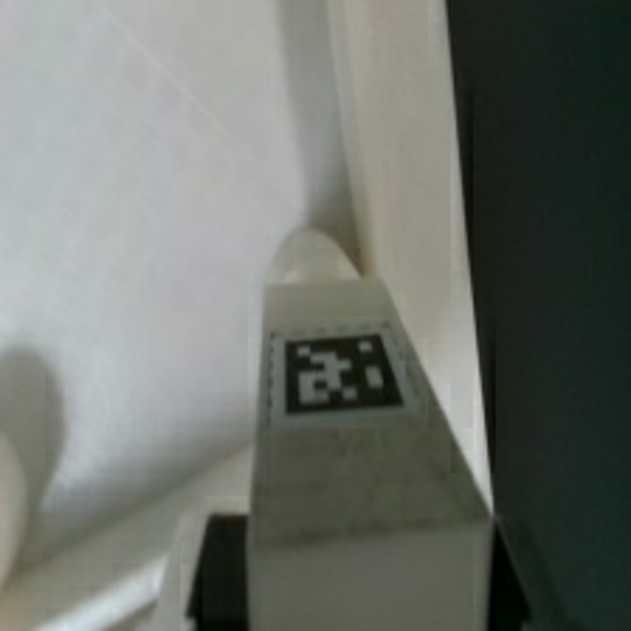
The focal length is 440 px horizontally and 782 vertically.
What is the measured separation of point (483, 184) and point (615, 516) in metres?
0.104

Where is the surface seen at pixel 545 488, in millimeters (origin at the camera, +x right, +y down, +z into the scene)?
(90, 40, 179)

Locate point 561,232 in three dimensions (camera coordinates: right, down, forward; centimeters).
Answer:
(8.9, -1.6, 16.5)

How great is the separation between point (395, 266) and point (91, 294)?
0.096 metres

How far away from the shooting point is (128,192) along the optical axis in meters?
0.140

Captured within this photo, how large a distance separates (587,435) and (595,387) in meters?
0.012

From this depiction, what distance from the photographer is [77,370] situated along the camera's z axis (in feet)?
0.478

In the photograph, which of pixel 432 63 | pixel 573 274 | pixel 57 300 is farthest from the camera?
pixel 573 274

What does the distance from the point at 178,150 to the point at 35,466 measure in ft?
0.251

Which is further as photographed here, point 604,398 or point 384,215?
point 604,398

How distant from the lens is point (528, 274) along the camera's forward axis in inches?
6.50

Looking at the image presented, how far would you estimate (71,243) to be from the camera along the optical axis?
14.0 centimetres

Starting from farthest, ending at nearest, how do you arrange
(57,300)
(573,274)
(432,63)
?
(573,274)
(57,300)
(432,63)

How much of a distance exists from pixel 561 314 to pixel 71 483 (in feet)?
0.588

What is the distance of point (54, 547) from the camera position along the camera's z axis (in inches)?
6.01

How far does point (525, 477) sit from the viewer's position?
0.177m

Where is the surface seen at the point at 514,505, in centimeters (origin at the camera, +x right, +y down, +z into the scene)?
(7.7, 4.4, 17.8)

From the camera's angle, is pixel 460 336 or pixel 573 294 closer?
pixel 460 336

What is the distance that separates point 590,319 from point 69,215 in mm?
186

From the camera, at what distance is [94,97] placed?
13.5cm

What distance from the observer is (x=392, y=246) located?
128 mm

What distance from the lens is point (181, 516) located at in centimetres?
14.5

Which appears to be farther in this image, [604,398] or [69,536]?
[604,398]
